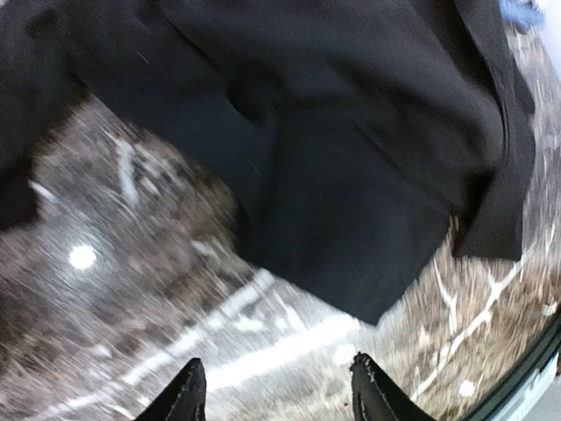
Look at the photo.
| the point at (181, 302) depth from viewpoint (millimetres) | 169 |
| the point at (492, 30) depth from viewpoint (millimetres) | 198 |
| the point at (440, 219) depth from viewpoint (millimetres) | 212 |
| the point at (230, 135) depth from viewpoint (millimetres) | 173 |
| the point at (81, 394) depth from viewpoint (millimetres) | 146 |
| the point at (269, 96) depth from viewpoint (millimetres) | 177 |
